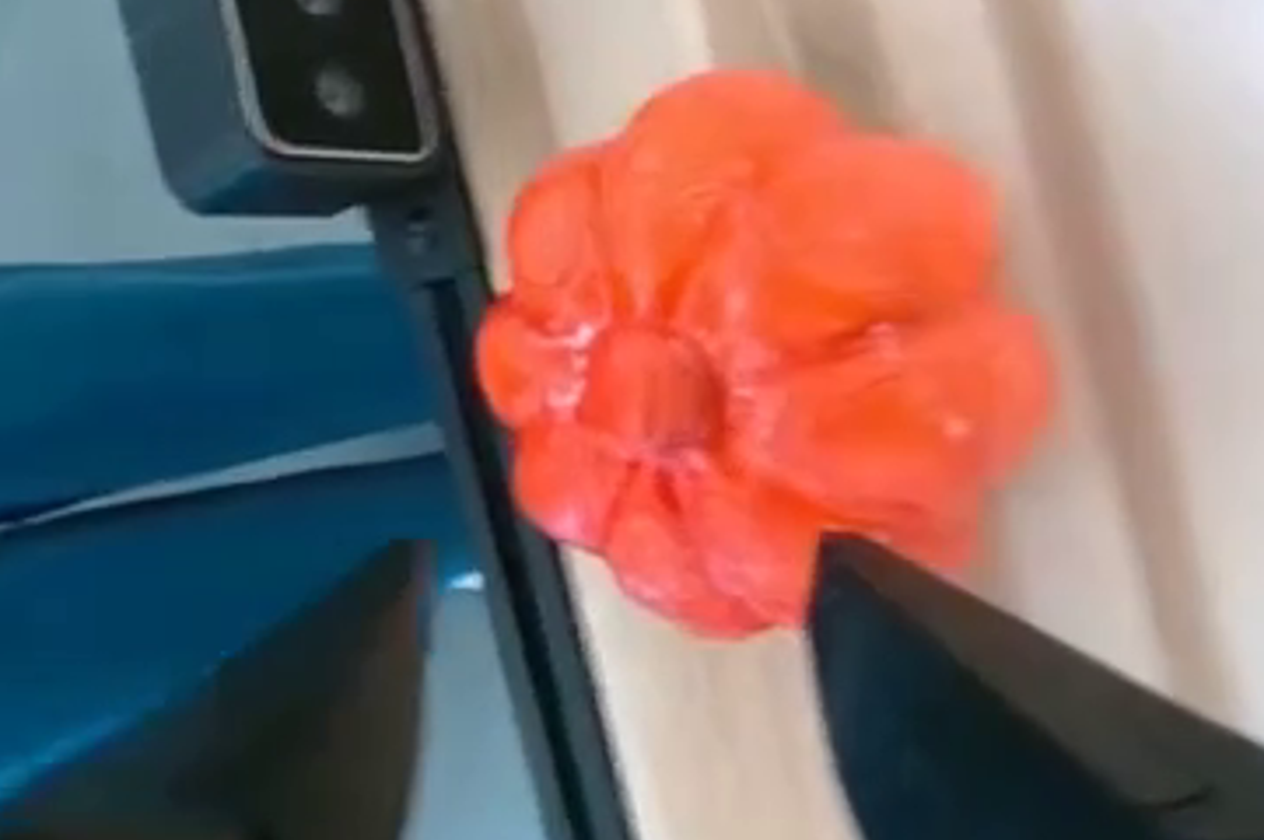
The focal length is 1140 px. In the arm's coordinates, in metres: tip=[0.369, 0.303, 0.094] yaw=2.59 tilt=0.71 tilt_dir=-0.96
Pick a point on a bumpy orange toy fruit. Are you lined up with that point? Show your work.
Bumpy orange toy fruit: pixel (768, 383)
Spot straight below the gripper: (793, 521)
Offset right in the picture: about -0.003 m
Offset up in the picture: about 0.017 m
Picture right, in the arm's axes = (cos(yaw), sin(yaw)) = (cos(2.59), sin(2.59)) = (-0.852, 0.524)
Picture up, in the arm's axes = (-sin(yaw), cos(yaw)) = (-0.524, -0.852)
Move = offset right * picture right + offset up * picture up = -0.003 * (-0.852, 0.524) + 0.017 * (-0.524, -0.852) = (-0.006, -0.016) m
New position = tip + move = (0.369, 0.303) + (-0.006, -0.016) = (0.363, 0.287) m
Length of the move = sqrt((-0.006)^2 + (-0.016)^2) = 0.017 m
Lined up (within 0.02 m)? 0.017 < 0.02, so yes
